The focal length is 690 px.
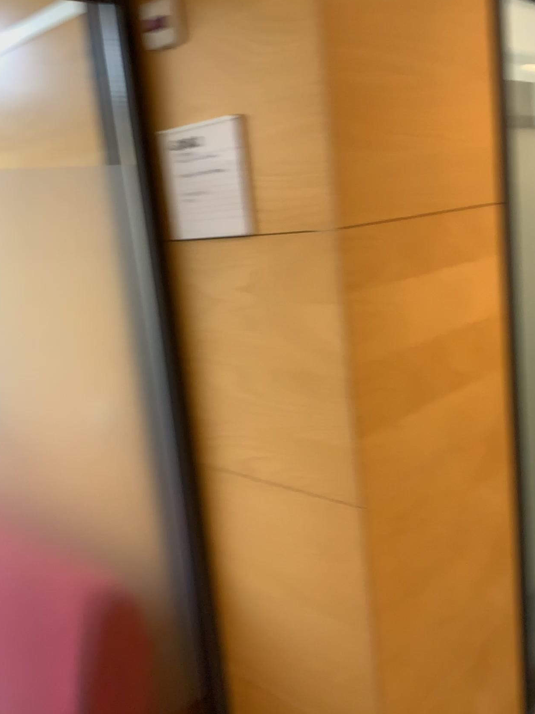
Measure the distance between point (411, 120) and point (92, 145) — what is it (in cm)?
70

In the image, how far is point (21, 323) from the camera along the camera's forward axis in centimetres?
128

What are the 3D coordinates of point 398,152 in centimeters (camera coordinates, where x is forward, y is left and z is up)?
(128, -24, 38)

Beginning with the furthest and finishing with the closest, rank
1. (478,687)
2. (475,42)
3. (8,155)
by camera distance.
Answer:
(8,155), (478,687), (475,42)

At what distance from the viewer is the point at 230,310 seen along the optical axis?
136 centimetres

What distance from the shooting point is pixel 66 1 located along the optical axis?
1.43 m

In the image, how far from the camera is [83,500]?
141cm

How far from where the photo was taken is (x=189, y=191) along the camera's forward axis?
1.36m

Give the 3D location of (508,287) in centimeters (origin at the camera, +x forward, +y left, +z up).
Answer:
(178, -62, 18)

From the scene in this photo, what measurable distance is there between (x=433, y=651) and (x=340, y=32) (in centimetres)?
125

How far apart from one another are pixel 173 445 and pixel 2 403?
0.41 metres

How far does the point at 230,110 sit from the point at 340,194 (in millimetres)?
265

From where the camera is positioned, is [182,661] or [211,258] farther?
[182,661]

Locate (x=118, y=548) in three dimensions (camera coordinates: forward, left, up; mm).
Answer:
(1491, 318, -409)

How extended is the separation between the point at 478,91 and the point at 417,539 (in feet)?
3.17

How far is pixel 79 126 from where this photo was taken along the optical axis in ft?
5.17

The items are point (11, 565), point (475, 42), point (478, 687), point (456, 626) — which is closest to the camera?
point (11, 565)

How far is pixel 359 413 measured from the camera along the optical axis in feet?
4.08

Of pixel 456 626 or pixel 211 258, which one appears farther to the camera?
pixel 456 626

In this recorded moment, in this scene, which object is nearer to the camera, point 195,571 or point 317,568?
point 317,568

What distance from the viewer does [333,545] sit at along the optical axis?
4.33ft

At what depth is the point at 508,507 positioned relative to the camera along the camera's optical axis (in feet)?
5.54

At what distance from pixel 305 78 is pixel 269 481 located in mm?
761
